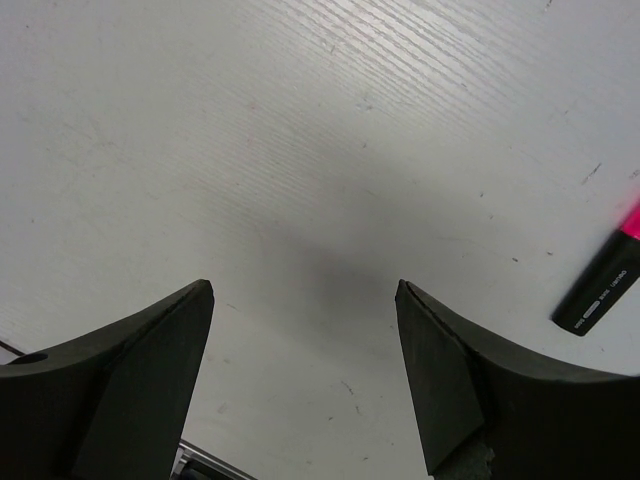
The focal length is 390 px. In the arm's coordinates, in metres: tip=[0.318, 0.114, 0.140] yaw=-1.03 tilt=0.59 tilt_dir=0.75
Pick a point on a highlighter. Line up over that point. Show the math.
Highlighter: pixel (612, 272)
Where the gripper would land: (337, 214)
Gap right in the image ≈ 0.177 m
Gap up in the image ≈ -0.028 m
Image right, in the arm's axes = (cos(yaw), sin(yaw)) = (cos(-1.03), sin(-1.03)) = (0.515, -0.857)
Image up, in the arm's axes = (-sin(yaw), cos(yaw)) = (0.857, 0.515)
Move = gap right × image right + gap up × image up = 0.177 × (0.515, -0.857) + (-0.028) × (0.857, 0.515) = (0.067, -0.166) m
New position = tip + move = (0.318, 0.114) + (0.067, -0.166) = (0.385, -0.052) m
Distance to move = √(0.067² + (-0.166)²) = 0.179 m
Lined up to begin with (within 0.02 m)? 0.179 ≥ 0.02, so no
